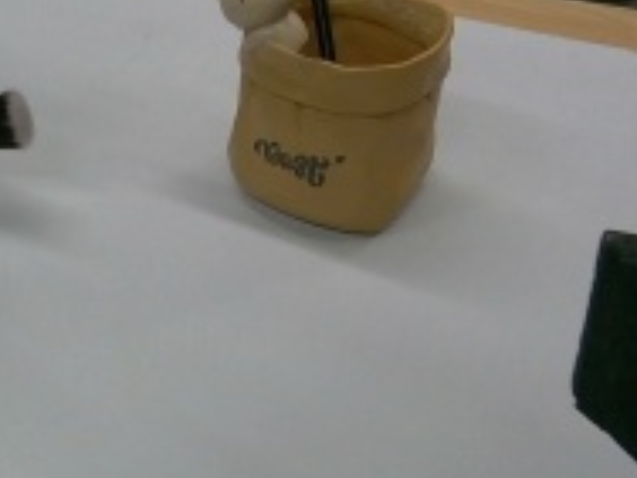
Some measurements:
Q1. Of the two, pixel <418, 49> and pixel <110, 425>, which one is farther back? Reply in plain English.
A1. The more distant is pixel <418, 49>.

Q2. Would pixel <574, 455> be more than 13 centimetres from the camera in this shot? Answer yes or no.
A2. Yes.

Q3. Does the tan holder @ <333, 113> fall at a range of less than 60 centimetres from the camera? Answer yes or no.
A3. Yes.

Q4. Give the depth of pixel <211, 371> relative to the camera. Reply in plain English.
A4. Close to 25.1 centimetres.

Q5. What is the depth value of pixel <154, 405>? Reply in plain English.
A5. 23.9 centimetres, roughly.

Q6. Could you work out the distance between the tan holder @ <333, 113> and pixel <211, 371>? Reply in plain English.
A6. Somewhere around 10.0 centimetres.

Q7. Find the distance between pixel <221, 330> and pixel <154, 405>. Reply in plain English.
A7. Somewhere around 3.9 centimetres.

